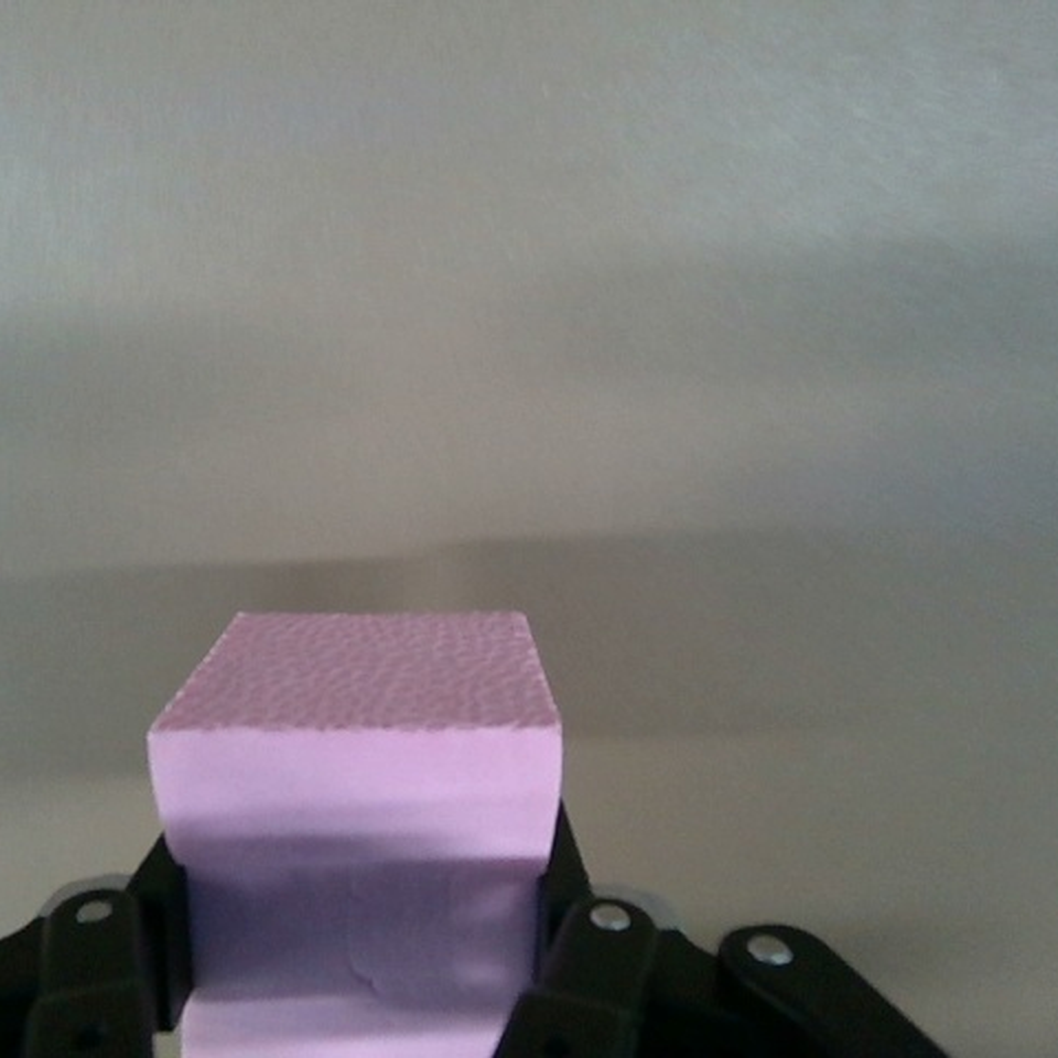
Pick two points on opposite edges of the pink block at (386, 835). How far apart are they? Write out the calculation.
Physical size ≈ 5.5 cm
Edge pixels: (166, 835), (552, 835)
Size in pixels = 552 − 166 = 386 px
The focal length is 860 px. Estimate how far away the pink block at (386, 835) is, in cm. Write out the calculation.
Distance from the camera = focal length × physical size ÷ size in pixels = 860 × 5.5 ÷ 386 = 12.3 cm
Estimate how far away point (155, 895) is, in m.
0.12
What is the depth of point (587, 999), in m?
0.09
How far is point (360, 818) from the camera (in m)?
0.12
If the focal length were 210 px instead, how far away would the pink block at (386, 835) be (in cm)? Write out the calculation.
Distance from the camera = focal length × physical size ÷ size in pixels = 210 × 5.5 ÷ 386 = 3.0 cm
